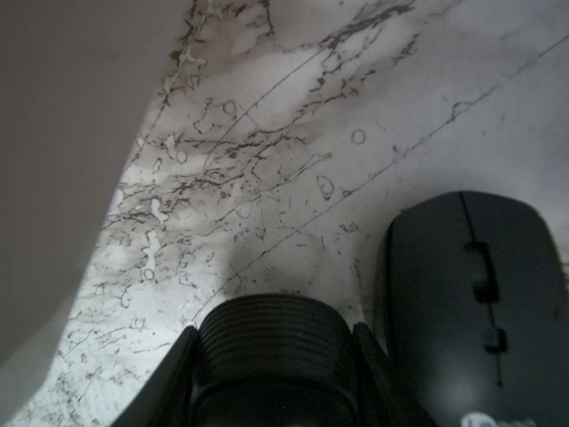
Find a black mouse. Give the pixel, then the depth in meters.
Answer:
(442,314), 0.082 meters

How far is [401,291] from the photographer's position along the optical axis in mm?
85

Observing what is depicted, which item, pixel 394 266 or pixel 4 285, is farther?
pixel 4 285

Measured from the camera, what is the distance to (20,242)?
0.378 feet

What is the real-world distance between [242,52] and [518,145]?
11.2 centimetres

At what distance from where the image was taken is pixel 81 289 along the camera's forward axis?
0.118 m

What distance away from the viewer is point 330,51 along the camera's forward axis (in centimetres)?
9.5

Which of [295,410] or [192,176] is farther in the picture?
[192,176]

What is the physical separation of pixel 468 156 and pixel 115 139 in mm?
149

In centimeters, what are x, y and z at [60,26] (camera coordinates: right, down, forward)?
(-9.9, -7.7, 9.8)

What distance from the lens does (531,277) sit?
8.0cm

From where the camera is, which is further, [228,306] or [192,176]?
[192,176]

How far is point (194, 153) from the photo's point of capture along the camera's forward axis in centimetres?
10.4

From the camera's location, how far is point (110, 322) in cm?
12.0

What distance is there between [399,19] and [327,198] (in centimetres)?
6.8

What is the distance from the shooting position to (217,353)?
75 mm

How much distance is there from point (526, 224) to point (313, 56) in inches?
3.61

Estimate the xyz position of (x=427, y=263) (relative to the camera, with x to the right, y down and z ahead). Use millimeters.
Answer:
(47, 16, 84)
